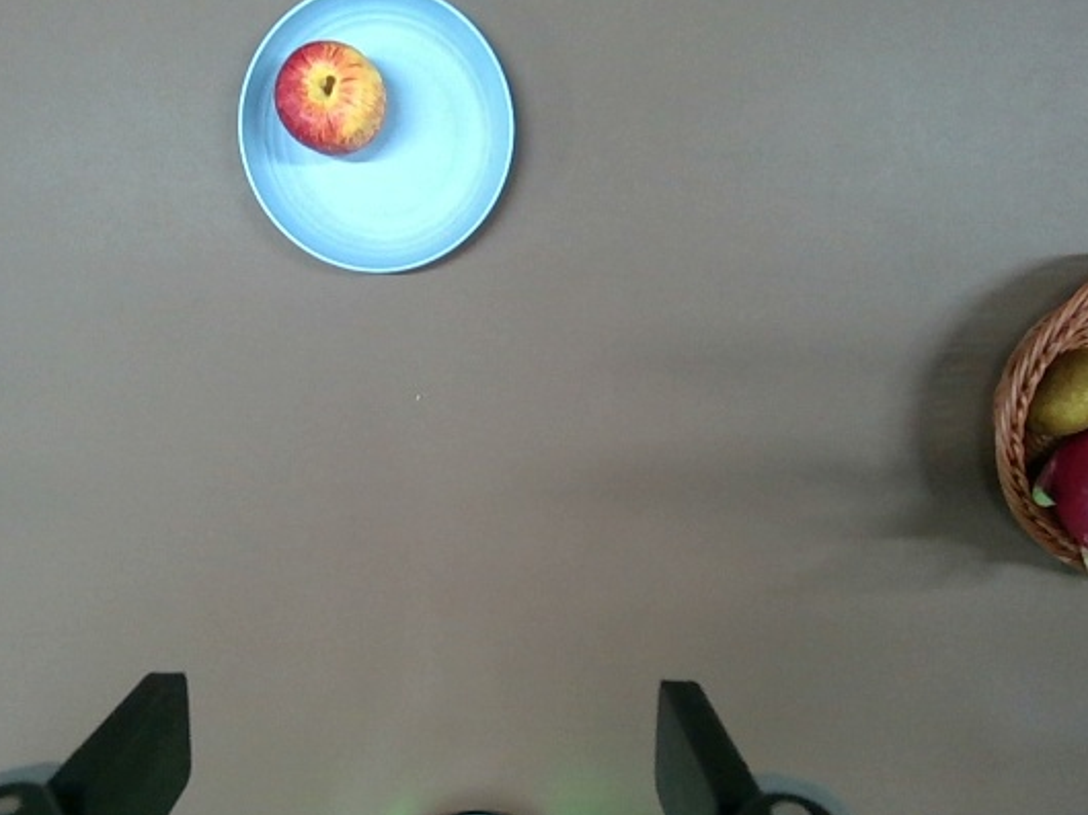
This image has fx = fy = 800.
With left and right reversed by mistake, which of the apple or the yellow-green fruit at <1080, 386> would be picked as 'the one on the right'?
the apple
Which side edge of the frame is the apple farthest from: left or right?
right
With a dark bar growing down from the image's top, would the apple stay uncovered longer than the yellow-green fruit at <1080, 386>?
no
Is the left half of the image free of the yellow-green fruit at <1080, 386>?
yes
